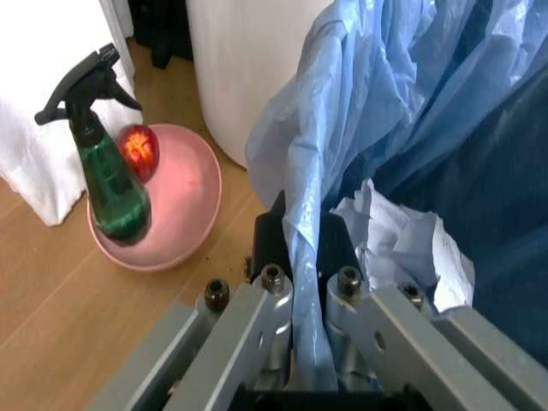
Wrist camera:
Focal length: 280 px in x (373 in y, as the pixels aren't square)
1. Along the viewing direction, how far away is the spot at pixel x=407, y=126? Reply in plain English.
Roughly 17.8 cm from the viewpoint.
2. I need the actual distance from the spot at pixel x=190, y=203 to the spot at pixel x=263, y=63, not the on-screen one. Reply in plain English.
~21.8 cm
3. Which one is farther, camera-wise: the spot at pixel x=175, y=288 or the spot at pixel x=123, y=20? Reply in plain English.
The spot at pixel x=123, y=20, by depth.
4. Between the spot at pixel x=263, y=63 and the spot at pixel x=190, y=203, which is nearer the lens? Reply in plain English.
The spot at pixel x=263, y=63 is closer to the camera.
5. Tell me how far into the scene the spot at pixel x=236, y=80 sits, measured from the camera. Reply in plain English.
Its depth is about 39.3 cm.
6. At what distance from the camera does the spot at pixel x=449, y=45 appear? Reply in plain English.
16.2 cm.
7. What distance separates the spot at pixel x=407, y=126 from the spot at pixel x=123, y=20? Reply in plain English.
I get 60.0 cm.
